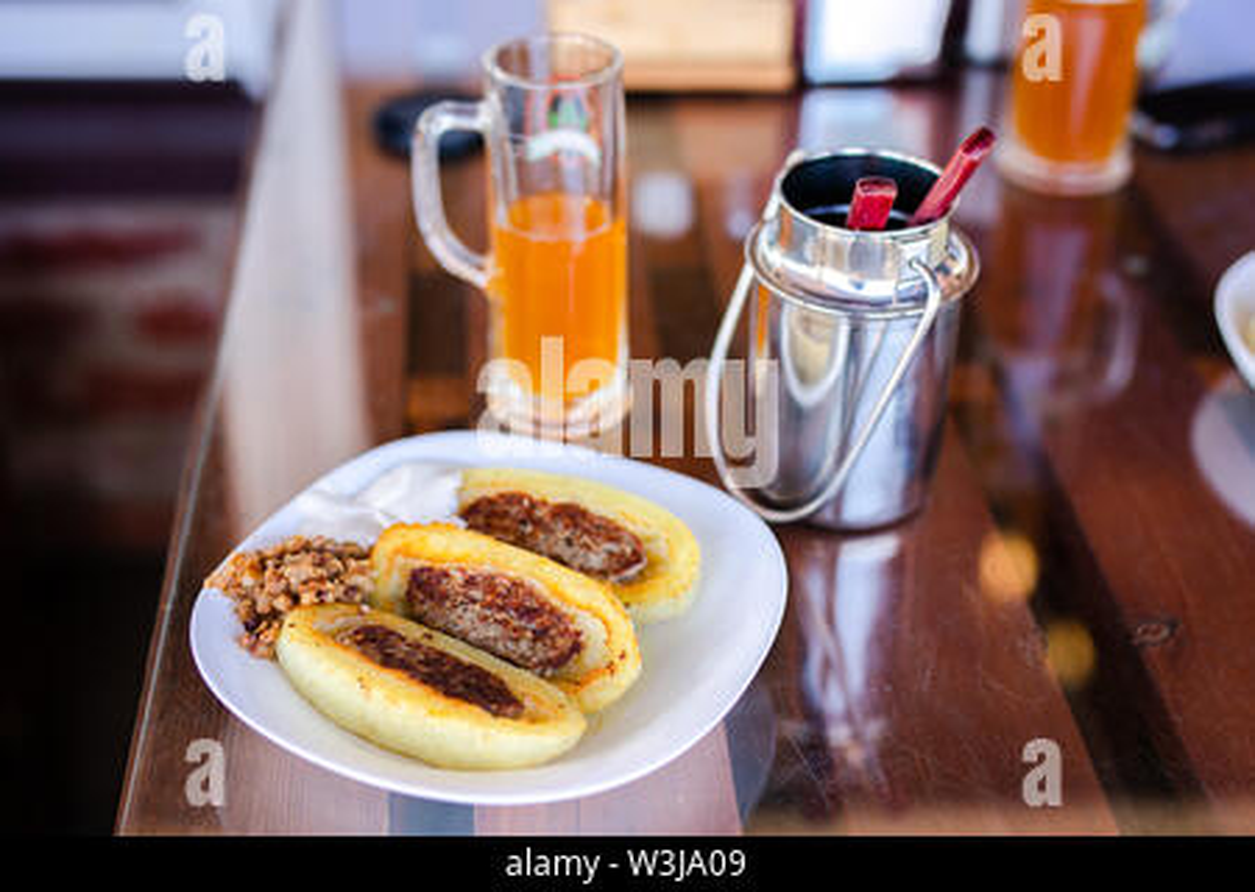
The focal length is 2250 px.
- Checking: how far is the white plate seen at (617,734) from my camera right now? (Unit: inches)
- 36.8 in or so.
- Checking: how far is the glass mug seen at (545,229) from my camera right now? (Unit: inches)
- 44.8 in or so.
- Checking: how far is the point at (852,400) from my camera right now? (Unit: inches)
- 40.4 in or so.
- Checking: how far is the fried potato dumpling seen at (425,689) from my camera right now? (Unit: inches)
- 36.0 in or so.
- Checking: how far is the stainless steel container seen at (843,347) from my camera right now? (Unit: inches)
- 39.9 in or so.
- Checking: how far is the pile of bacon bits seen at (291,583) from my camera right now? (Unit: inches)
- 38.1 in or so.
